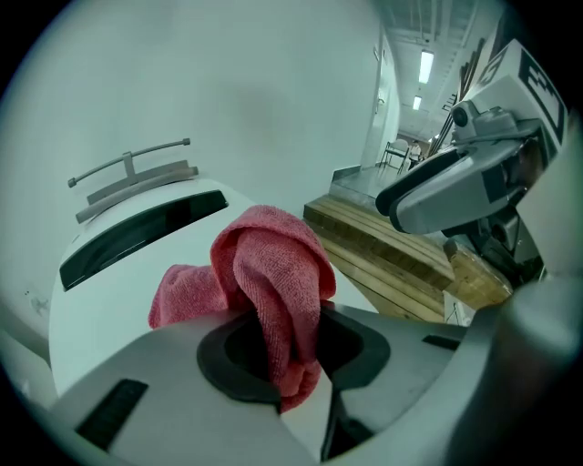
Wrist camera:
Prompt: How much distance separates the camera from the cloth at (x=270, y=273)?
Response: 7.4 centimetres

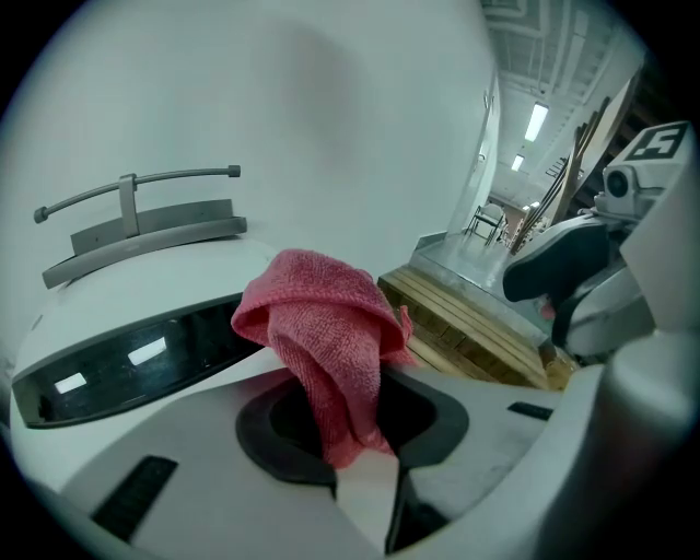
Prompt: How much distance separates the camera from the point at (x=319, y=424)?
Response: 6.9 centimetres

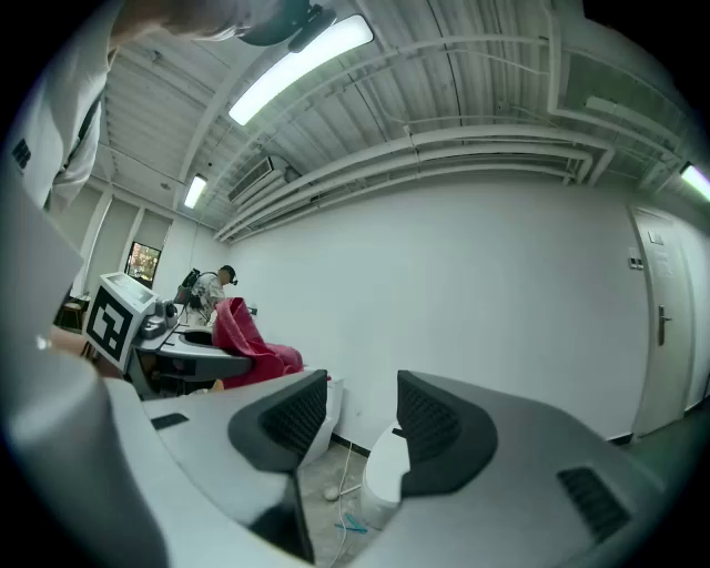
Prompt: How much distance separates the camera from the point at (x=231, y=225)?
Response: 267.7 centimetres

